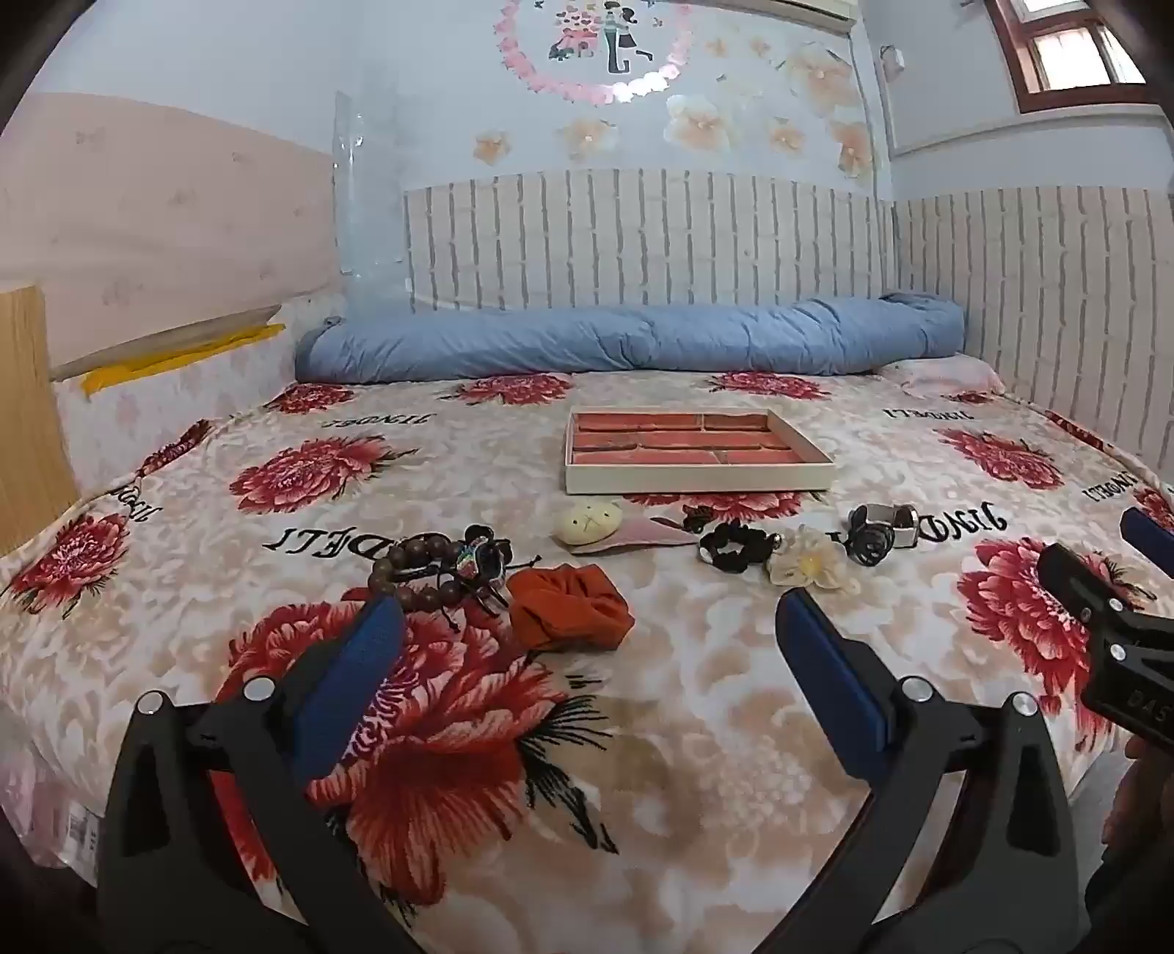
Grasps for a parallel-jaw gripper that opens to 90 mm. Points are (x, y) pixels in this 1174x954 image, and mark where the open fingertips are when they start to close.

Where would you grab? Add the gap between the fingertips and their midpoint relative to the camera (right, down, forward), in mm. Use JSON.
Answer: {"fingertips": [[444, 579], [514, 568]], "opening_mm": 58, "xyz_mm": [-87, 86, 354]}

